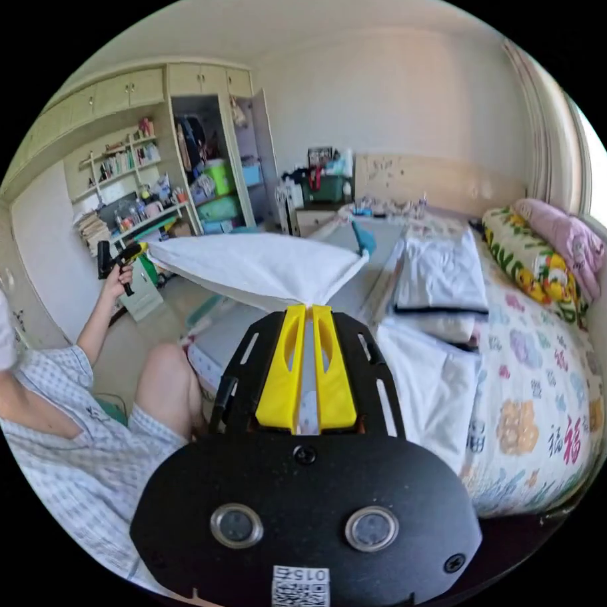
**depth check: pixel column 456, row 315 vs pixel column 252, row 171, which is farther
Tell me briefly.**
Pixel column 252, row 171 is more distant.

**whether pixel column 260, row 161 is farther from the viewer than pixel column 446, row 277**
Yes

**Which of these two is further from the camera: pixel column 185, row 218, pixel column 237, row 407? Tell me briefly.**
My answer is pixel column 185, row 218.

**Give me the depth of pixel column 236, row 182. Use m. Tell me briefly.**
Close to 2.55 meters.

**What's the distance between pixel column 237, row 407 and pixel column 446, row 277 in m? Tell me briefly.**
Roughly 0.72 meters.

